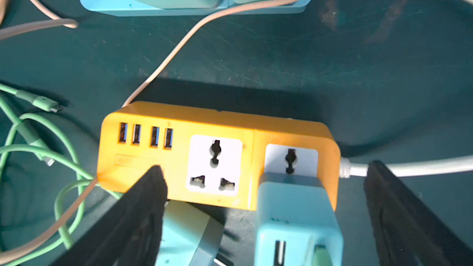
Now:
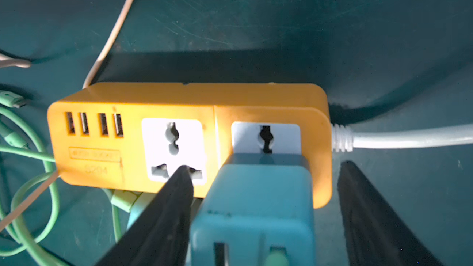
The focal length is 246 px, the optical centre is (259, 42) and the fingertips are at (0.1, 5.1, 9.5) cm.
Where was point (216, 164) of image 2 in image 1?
[248, 179]
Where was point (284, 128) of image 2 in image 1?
[306, 152]
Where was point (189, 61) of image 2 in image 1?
[224, 93]
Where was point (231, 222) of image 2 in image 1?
[289, 226]
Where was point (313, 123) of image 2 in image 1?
[328, 150]
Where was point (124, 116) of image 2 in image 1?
[175, 130]
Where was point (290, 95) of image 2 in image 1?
[310, 129]
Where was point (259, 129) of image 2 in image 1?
[287, 151]
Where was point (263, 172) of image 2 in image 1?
[295, 188]
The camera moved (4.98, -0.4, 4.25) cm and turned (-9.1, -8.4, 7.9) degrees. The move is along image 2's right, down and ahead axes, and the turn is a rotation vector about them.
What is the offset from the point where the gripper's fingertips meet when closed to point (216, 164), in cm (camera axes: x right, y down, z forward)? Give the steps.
Same point in image 1: (248, 179)
Lens distortion: small
Without the rotation = (248, 179) rotated by (9.1, 8.4, -7.9) degrees = (299, 130)
Parallax in x = 299 − 216 = 83 px
Pixels from centre = 299 − 259 = 40 px
Depth = (focal length × move right − pixels from centre × move ahead) / parallax = (246 × 4.98 − 40 × 4.25) / 83 = (1225.08 − 170) / 83 = 1055.08 / 83 = 12.7 cm
Right of the camera ≈ -2.3 cm
Down from the camera ≈ 5.9 cm
Offset = (right, down, depth) − fingertips = (-2.3, 5.9, 12.7) − (0.1, 5.1, 9.5) = (-2.4, 0.8, 3.2) cm
Between the fingers? no
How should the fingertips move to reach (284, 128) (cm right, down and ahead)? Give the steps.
Same point in image 1: (306, 152)
Lens distortion: small
Without the rotation = (306, 152) rotated by (9.1, 8.4, -7.9) degrees = (353, 102)
Parallax in x = 353 − 284 = 69 px
Pixels from centre = 353 − 259 = 94 px
Depth = (focal length × move right − pixels from centre × move ahead) / parallax = (246 × 4.98 − 94 × 4.25) / 69 = (1225.08 − 399.5) / 69 = 825.58 / 69 = 12.0 cm
Right of the camera ≈ 1.2 cm
Down from the camera ≈ 3.9 cm
Offset = (right, down, depth) − fingertips = (1.2, 3.9, 12.0) − (0.1, 5.1, 9.5) = (1.1, -1.2, 2.5) cm
Between the fingers? no
